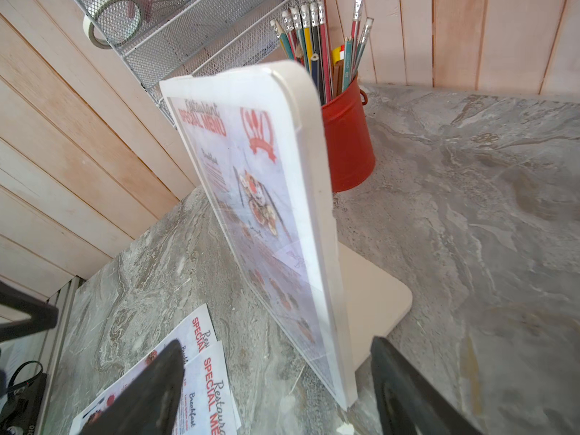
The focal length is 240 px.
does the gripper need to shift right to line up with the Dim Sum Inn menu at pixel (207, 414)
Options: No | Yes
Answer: No
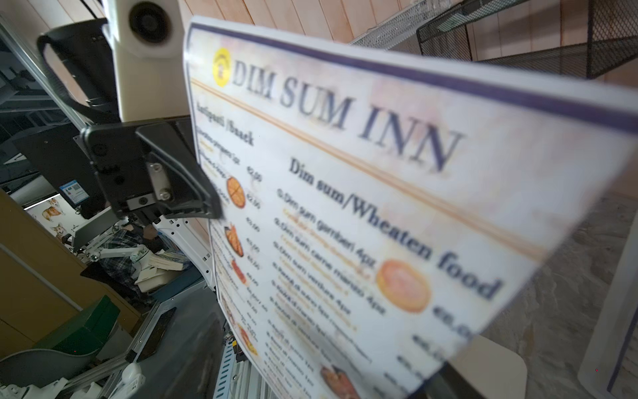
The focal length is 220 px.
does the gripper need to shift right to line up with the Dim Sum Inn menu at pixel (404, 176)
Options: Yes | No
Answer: Yes
